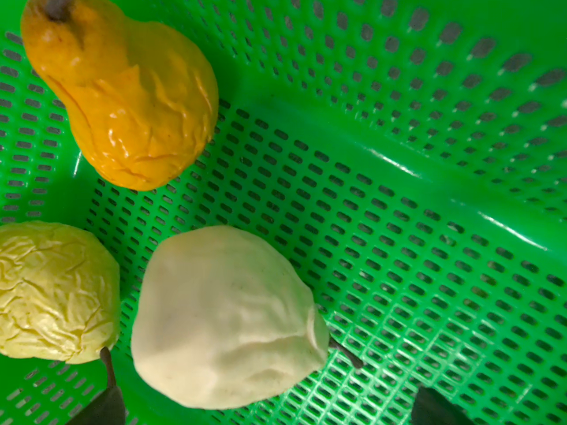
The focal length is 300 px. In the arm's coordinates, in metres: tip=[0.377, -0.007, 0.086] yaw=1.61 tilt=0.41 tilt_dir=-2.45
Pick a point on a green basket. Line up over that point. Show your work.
Green basket: pixel (462, 147)
Spot straight below the gripper: (291, 361)
Offset right in the picture ≈ 0.058 m
Offset up in the picture ≈ 0.077 m
Picture right, in the arm's axes = (cos(yaw), sin(yaw)) = (cos(1.61), sin(1.61)) = (-0.039, 0.999)
Picture up, in the arm's axes = (-sin(yaw), cos(yaw)) = (-0.999, -0.039)
Move = offset right × picture right + offset up × picture up = 0.058 × (-0.039, 0.999) + 0.077 × (-0.999, -0.039) = (-0.079, 0.055) m
Target = tip + move = (0.377, -0.007) + (-0.079, 0.055) = (0.298, 0.048) m
Distance to move = √((-0.079)² + 0.055²) = 0.096 m
Lined up before moving (within 0.02 m)? 0.096 ≥ 0.02, so no
